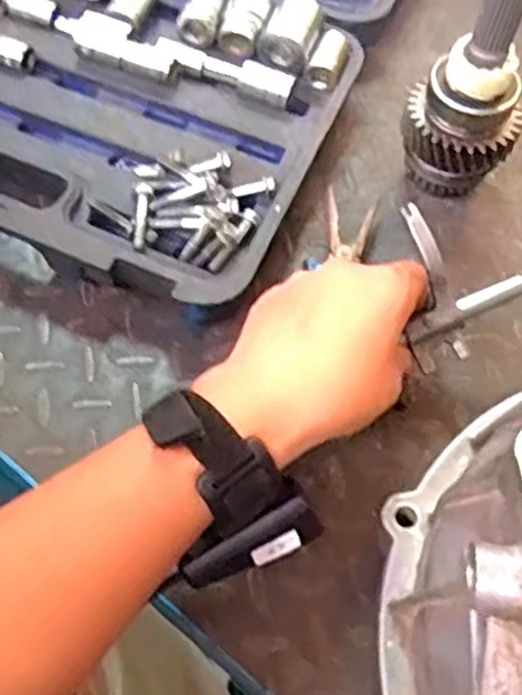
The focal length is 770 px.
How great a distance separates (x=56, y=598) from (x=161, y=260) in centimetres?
22.3

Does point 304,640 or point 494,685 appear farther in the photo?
point 304,640

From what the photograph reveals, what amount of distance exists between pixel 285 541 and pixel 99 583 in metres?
0.10

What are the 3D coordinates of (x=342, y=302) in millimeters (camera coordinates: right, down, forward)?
(39, -22, 370)

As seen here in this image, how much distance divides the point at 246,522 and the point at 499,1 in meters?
0.32

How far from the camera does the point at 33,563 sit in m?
0.31

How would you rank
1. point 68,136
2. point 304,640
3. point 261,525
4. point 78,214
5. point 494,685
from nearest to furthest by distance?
point 494,685
point 261,525
point 304,640
point 78,214
point 68,136

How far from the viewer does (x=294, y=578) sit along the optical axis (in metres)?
0.42

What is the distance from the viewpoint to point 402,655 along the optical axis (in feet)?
1.22

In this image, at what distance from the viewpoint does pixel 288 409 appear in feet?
1.13

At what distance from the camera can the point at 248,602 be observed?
41.3 cm

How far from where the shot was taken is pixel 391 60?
604 millimetres

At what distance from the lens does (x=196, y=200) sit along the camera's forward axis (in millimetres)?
484

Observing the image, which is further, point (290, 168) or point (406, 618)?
point (290, 168)

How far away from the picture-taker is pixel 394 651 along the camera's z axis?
374 mm

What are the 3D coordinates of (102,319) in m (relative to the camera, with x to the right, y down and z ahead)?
(-0.102, -0.018, 0.483)

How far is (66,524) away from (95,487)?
0.02m

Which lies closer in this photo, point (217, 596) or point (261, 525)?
point (261, 525)

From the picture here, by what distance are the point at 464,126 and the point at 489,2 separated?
0.08 metres

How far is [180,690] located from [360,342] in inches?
14.02

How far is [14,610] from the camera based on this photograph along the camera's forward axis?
1.000 feet

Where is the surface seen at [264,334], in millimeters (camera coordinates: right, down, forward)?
(1, -6, 370)

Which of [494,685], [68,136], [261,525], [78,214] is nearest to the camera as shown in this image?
[494,685]
